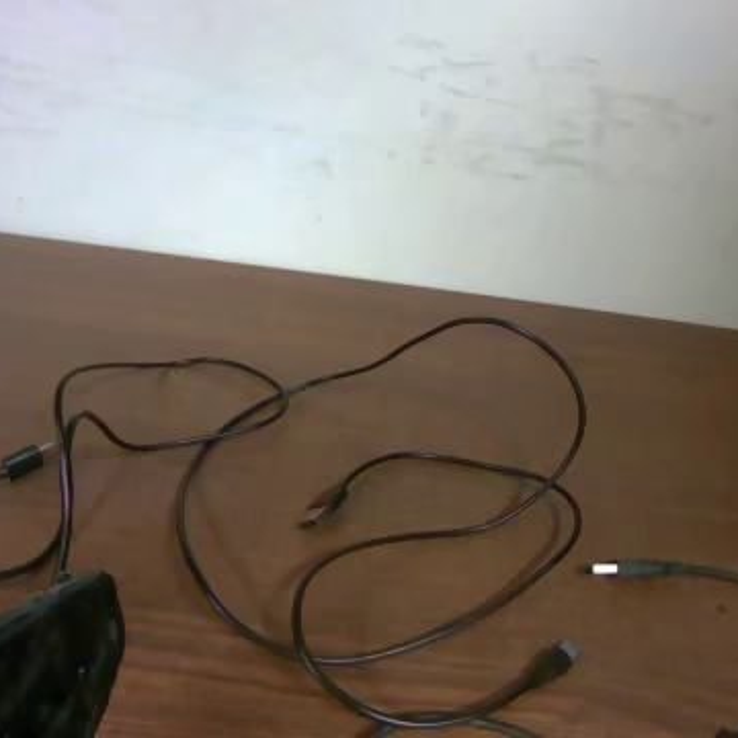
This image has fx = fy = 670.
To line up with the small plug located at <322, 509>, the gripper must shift left.
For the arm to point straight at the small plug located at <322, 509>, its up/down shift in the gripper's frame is 14.0 cm down.
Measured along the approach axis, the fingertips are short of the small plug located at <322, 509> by 21.2 cm.
